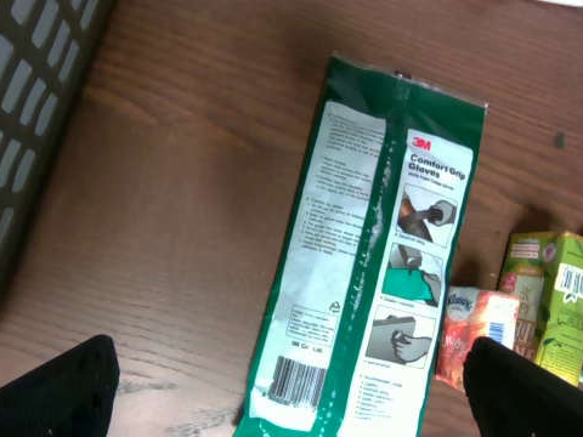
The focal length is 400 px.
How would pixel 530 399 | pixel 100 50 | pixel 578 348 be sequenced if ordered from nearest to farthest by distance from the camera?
pixel 530 399
pixel 578 348
pixel 100 50

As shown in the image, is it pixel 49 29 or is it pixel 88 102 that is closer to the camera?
pixel 49 29

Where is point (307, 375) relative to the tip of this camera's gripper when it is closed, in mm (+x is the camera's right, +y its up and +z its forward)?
(13, -77, 183)

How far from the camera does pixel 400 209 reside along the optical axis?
0.994 ft

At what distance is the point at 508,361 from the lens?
0.079 m

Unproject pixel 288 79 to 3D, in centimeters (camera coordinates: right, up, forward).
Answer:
(-0.3, 11.1, 31.5)

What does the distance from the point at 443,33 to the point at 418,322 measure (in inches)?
9.67

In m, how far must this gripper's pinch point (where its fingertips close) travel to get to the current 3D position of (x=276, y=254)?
0.206

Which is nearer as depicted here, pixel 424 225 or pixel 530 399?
pixel 530 399

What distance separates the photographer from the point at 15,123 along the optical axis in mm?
200

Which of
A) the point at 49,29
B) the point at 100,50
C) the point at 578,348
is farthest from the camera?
the point at 100,50

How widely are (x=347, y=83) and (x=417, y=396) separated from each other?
24.9cm

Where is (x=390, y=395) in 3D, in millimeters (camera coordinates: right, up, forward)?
(73, -130, 289)

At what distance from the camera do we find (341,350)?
11.18 inches

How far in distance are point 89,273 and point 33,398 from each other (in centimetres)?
23.6

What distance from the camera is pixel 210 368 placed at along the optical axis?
286mm

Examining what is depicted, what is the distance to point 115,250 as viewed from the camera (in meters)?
0.283

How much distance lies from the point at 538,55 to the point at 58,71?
0.386m

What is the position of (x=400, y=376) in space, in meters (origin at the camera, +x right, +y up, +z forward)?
(0.081, -0.118, 0.292)

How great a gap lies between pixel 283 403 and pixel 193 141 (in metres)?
0.202

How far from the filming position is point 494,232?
0.331m

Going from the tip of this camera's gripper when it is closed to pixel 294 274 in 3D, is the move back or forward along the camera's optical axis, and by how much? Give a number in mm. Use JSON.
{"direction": "forward", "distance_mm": 194}

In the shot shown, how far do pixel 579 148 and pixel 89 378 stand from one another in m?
0.415

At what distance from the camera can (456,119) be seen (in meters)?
0.331

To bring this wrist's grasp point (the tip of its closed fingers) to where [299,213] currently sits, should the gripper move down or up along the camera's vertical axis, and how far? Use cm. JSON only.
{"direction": "up", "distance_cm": 3.8}

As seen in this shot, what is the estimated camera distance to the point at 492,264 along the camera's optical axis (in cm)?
32.8

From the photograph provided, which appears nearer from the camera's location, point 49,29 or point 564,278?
point 49,29
